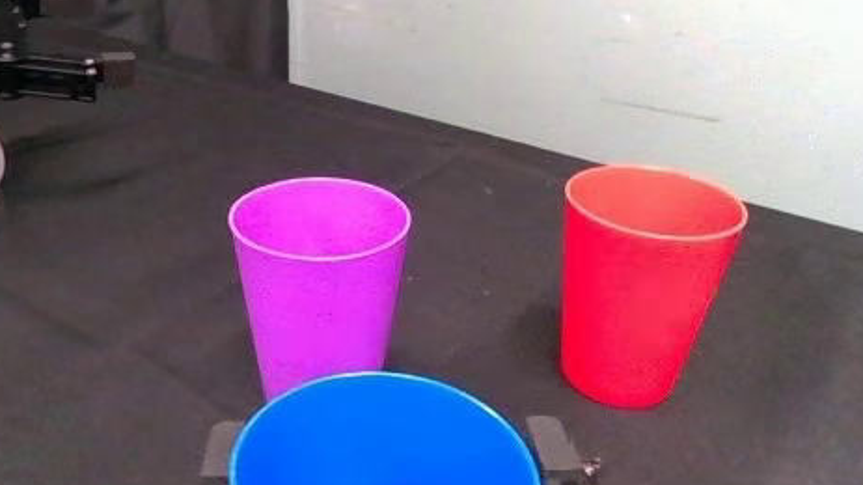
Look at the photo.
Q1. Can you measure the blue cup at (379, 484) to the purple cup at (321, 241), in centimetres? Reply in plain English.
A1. Measured in 3D, the distance from the blue cup at (379, 484) to the purple cup at (321, 241) is 12.7 cm.

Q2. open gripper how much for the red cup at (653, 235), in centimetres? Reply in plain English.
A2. The red cup at (653, 235) has a width of 5.3 cm.

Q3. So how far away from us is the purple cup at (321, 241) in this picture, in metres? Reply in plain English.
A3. The estimated depth of the purple cup at (321, 241) from the camera is 0.296 m.

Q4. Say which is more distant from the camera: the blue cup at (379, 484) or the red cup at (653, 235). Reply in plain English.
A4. From the camera's viewpoint, the farther of the blue cup at (379, 484) and the red cup at (653, 235) is the red cup.

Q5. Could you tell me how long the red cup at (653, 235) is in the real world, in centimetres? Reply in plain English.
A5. Based on the photo, the length of the red cup at (653, 235) is estimated at 9.4 cm.

